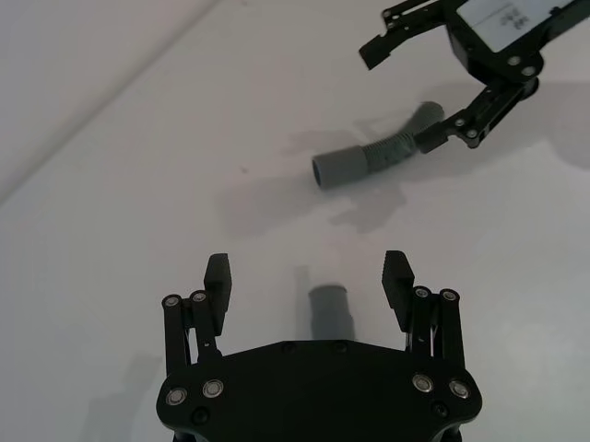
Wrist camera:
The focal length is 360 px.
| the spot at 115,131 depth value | 395 mm |
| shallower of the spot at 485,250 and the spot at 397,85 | the spot at 485,250 |
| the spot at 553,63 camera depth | 410 mm |
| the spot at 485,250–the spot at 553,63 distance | 264 mm |
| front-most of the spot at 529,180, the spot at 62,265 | the spot at 62,265 |
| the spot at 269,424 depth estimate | 88 mm |
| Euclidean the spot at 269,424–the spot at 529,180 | 380 mm |
